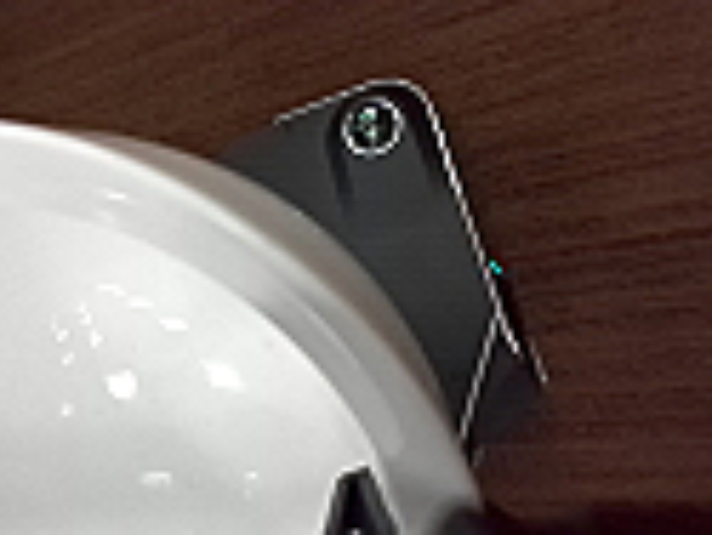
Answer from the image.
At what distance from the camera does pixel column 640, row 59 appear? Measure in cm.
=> 67.8
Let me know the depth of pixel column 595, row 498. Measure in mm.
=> 704
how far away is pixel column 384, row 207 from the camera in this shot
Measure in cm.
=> 51.4
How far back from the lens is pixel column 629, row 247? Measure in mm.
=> 678
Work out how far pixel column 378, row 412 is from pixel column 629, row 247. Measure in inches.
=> 25.8
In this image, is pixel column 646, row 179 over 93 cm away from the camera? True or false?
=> false
